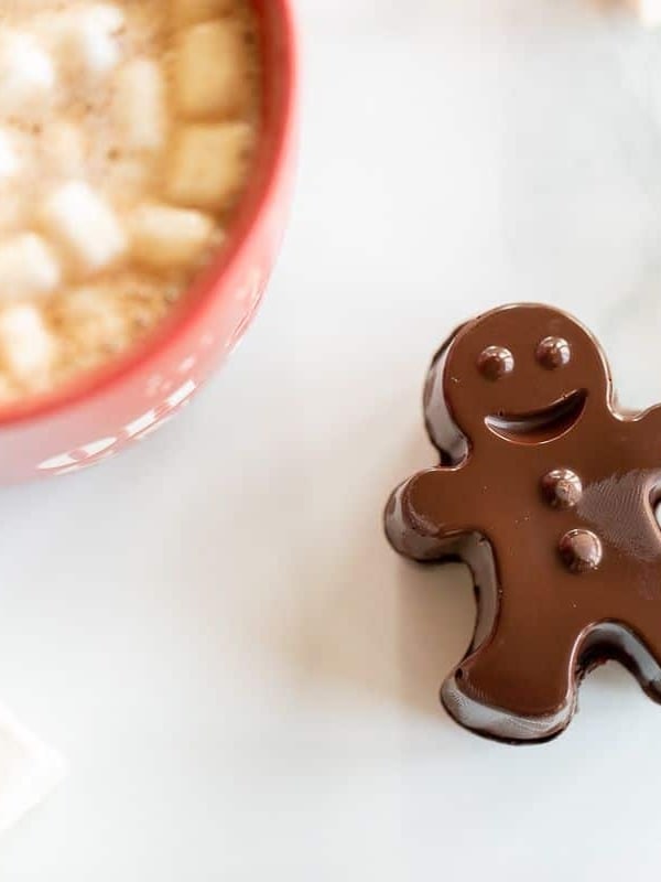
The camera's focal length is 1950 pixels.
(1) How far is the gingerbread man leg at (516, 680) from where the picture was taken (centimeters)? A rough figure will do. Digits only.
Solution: 33
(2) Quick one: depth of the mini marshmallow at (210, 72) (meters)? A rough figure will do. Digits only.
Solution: 0.32
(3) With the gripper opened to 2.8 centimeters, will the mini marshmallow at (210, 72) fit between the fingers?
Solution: Yep.
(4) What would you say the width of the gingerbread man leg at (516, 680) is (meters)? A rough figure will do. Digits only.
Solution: 0.02
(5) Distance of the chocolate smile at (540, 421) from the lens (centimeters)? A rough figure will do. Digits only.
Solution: 35
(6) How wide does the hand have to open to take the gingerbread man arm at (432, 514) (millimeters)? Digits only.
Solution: 15
